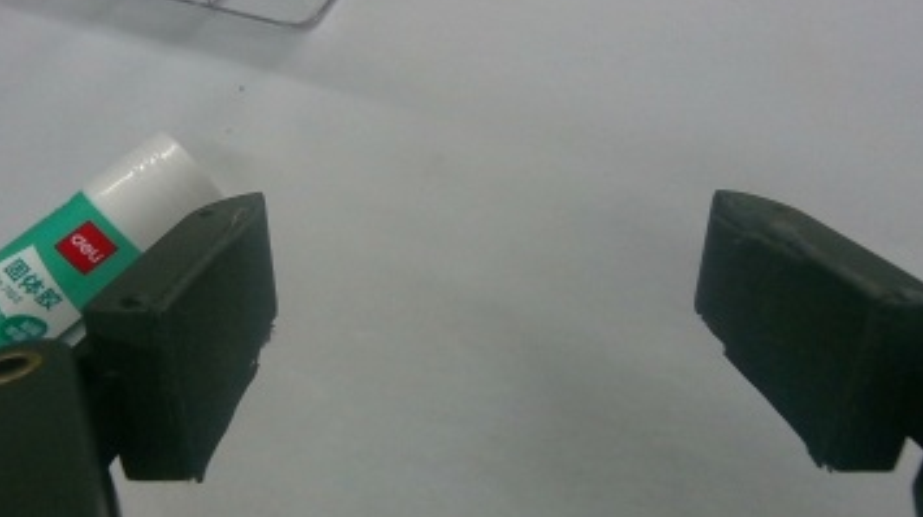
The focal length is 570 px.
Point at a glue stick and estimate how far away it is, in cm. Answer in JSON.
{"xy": [16, 300], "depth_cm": 13.3}
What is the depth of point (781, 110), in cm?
17.3
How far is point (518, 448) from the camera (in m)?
0.129
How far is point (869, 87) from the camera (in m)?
0.175
